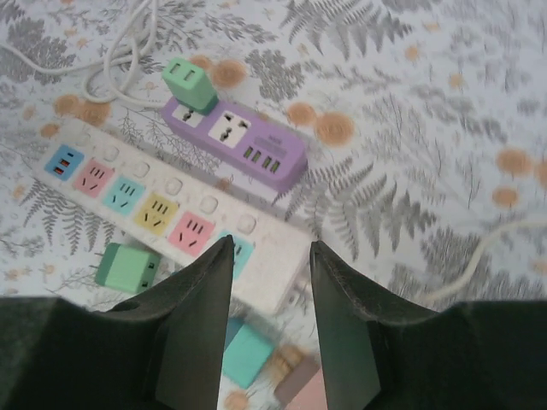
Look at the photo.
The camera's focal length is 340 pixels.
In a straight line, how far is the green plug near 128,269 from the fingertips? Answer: Roughly 21.2 cm.
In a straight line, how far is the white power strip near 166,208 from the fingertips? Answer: Roughly 19.9 cm.
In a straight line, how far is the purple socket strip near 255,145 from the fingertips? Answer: Roughly 19.7 cm.
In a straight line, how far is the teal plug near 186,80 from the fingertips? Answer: Roughly 22.2 cm.
